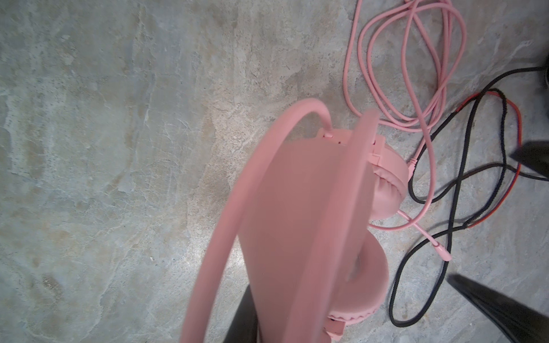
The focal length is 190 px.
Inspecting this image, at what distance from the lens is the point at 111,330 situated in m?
0.217

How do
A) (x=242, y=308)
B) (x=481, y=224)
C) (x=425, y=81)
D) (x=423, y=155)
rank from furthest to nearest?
(x=481, y=224), (x=423, y=155), (x=425, y=81), (x=242, y=308)

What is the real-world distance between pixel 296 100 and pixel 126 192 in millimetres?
200

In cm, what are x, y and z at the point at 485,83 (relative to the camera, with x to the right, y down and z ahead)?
(30.6, -12.9, 26.7)

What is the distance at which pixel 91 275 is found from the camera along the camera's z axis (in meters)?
0.201

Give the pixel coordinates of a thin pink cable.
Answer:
(404, 124)

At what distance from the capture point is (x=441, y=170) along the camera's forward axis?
0.915 ft

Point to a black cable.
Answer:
(462, 166)

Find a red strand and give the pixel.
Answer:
(519, 137)

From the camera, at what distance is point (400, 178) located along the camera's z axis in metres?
0.136

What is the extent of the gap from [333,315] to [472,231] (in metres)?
0.333

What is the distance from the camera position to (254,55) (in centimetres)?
19.7

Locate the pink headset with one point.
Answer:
(297, 222)

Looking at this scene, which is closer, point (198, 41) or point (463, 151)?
point (198, 41)

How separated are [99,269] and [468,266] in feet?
1.793

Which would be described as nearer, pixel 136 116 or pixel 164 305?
pixel 136 116

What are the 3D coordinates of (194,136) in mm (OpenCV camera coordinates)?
(-73, -45, 199)

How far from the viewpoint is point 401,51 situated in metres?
0.231

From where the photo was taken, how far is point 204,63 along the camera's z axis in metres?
0.189

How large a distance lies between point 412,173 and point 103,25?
1.221 feet

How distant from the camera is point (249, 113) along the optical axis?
0.677 feet
